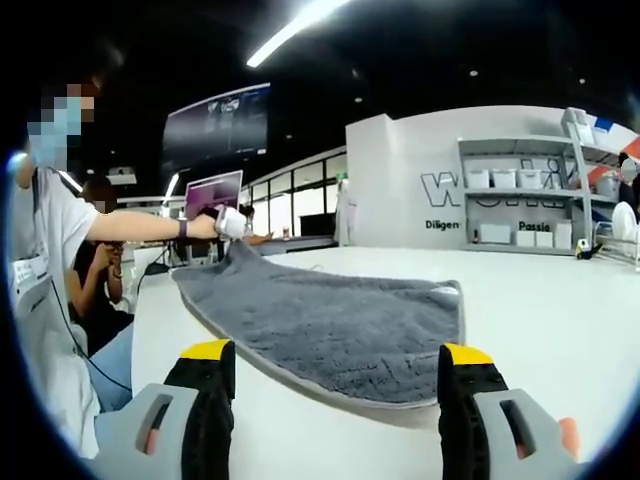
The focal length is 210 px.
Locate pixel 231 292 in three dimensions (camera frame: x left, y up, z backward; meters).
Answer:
(0.179, -0.075, -0.341)

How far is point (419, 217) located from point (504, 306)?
106.04 inches

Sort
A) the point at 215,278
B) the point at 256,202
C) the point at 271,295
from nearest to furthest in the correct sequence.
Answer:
the point at 271,295 < the point at 215,278 < the point at 256,202

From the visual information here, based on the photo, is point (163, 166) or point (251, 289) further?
point (163, 166)

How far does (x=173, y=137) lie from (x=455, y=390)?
120.6 centimetres

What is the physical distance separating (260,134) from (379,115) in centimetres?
263.0

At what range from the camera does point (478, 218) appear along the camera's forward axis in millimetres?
2157

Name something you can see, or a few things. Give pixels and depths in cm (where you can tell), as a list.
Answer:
- purple screen (213, 192): 80.2 cm
- white table (540, 300)
- grey terry towel (329, 320): 23.7 cm

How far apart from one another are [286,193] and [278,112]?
8.085ft

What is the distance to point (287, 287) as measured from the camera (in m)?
0.382

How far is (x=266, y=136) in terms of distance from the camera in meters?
0.719

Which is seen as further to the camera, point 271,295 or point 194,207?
point 194,207

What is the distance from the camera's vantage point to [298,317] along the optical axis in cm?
24.7

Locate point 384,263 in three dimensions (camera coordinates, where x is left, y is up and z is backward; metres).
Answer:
(-0.169, -0.044, -0.676)

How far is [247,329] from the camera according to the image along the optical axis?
21.1cm

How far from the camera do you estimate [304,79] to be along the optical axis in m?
2.046

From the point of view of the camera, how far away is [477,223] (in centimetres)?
200.5

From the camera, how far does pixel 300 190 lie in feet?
15.613
